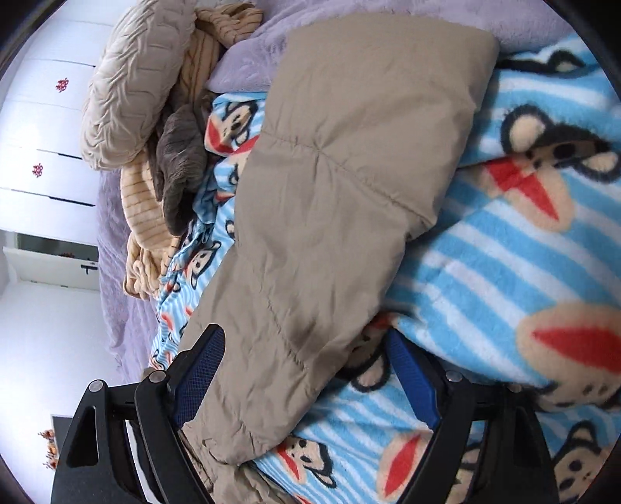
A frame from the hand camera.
[request] Check whether the point at (295, 228) lies at a greater depth than the point at (450, 136). Reply YES or NO.
[reply] YES.
[request] How far away does the point at (473, 313) sit from the point where this was shot (cm)? Tell me briefly.
[reply] 8 cm from the camera.
[request] what depth is the point at (391, 170) at
(Unit: cm) Tell me briefly.
[reply] It's about 9 cm away.
[request] Between the point at (447, 249) and the point at (146, 211), what's closest to the camera? Tell me briefly.
[reply] The point at (447, 249).
